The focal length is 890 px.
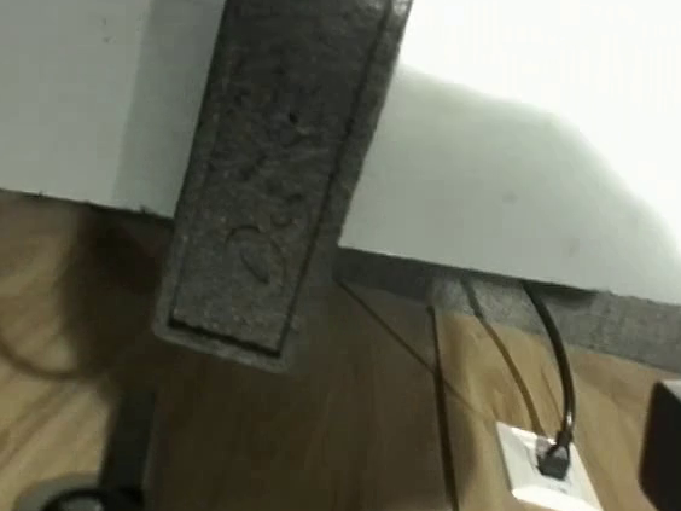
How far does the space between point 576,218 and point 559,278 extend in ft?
0.065

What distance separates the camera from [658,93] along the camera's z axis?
10.77 inches

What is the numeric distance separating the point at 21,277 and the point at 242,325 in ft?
2.319

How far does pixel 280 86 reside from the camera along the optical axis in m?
0.248

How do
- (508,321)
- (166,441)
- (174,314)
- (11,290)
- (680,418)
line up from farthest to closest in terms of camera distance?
(508,321)
(11,290)
(166,441)
(174,314)
(680,418)

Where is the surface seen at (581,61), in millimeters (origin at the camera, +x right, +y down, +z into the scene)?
(69, -56, 273)

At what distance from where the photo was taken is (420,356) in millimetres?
1009

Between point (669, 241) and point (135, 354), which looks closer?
point (669, 241)

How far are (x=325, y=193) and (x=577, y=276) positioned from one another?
89mm

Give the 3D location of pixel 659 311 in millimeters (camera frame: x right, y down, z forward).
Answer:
(421, 76, 1228)

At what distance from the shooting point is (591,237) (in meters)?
0.286

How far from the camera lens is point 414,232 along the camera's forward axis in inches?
11.42

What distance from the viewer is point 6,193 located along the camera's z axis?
45.80 inches

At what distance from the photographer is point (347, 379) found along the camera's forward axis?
888 mm

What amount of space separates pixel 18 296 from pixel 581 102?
0.701 m

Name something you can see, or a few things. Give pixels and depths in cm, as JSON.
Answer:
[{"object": "black plug", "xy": [552, 457], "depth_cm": 81.3}, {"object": "white socket plate", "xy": [571, 504], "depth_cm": 78.0}]

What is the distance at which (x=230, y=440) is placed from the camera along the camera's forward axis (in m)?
0.702

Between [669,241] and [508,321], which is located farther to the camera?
[508,321]
